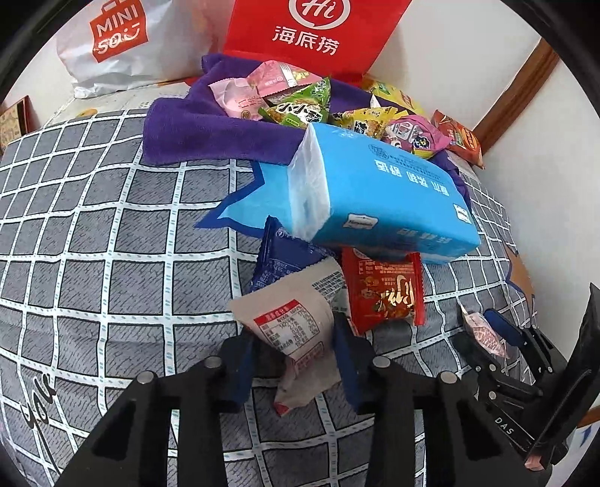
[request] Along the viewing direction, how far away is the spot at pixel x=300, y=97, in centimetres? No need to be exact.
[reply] 18 centimetres.
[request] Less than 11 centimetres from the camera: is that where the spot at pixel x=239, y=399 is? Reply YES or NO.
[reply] YES.
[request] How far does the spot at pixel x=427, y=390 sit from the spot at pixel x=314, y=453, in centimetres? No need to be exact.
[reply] 8 centimetres.
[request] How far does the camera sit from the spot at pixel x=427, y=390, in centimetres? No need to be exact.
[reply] 6 centimetres.
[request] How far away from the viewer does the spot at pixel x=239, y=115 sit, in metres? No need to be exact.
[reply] 0.18 metres.
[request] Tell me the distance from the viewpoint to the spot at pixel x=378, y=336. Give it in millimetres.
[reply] 145 millimetres.
